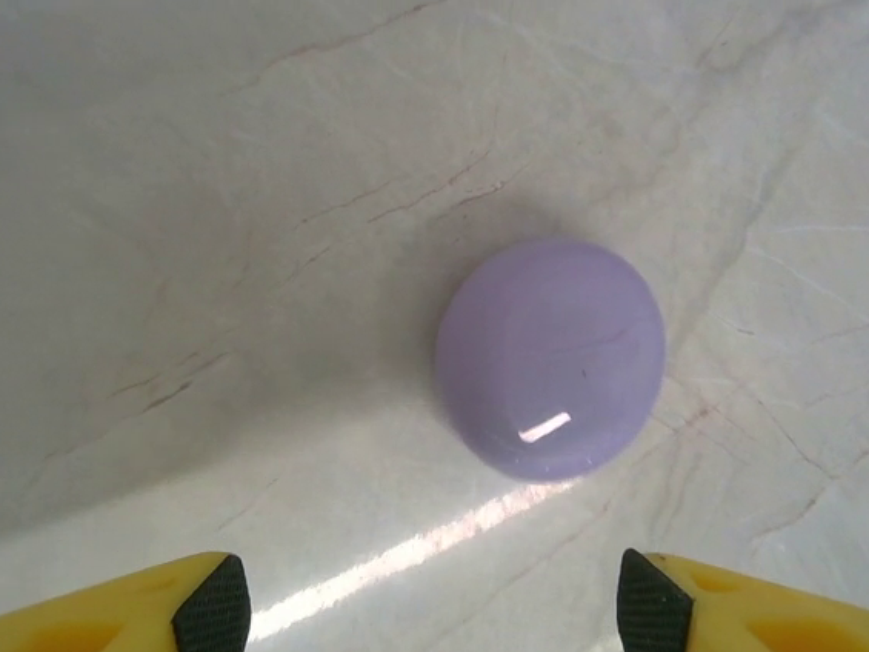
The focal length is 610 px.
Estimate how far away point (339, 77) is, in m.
0.110
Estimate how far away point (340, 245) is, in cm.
11.6
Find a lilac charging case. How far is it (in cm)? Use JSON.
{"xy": [549, 360], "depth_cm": 13.0}
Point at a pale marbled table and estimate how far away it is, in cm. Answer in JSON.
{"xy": [177, 217], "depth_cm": 10.5}
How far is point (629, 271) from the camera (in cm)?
13.5
